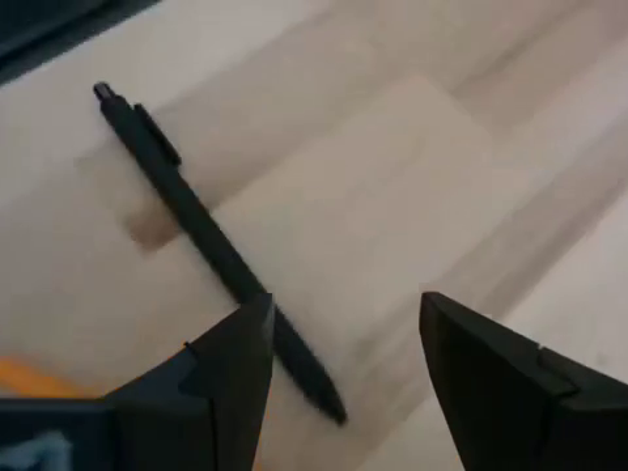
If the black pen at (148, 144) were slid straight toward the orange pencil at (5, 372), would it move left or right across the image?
left
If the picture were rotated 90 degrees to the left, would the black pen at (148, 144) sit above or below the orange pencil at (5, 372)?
above
